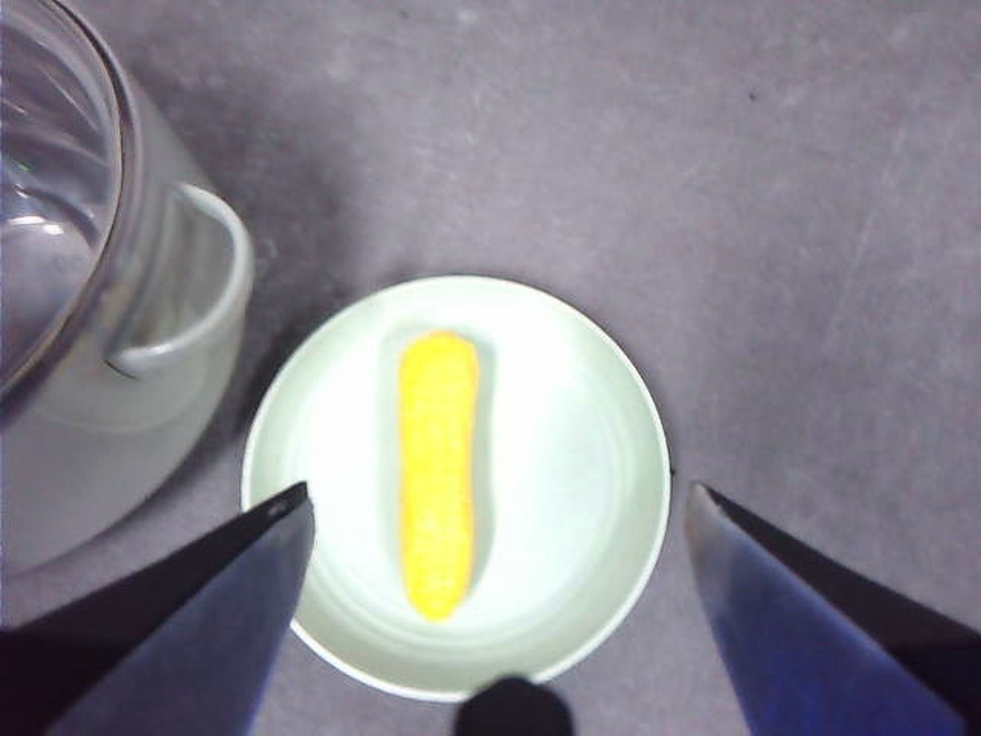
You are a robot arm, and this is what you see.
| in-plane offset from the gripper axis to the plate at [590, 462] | 4.5 centimetres to the right and 10.0 centimetres down |
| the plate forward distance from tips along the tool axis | 19.4 centimetres |
